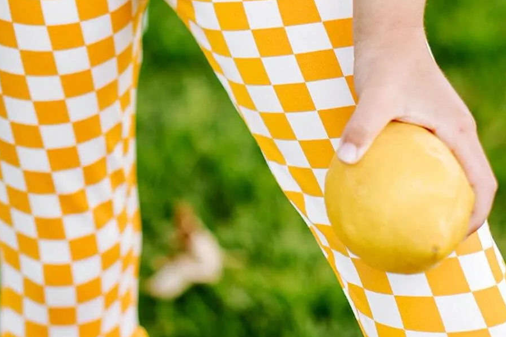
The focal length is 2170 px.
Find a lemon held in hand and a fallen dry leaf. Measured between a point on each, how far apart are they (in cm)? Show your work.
Lemon held in hand: pixel (400, 201), depth ≈ 103.4 cm
Fallen dry leaf: pixel (188, 257), depth ≈ 183.5 cm
Offset across the image ≈ 10.4 cm
Depth offset = 183.5 - 103.4 = 80.1 cm
Straight-line distance = √(offset across the image² + depth offset²) = √(10.4² + 80.1²) = 80.8 cm
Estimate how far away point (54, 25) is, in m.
1.189
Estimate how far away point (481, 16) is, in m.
2.219
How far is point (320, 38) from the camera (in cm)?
113.3
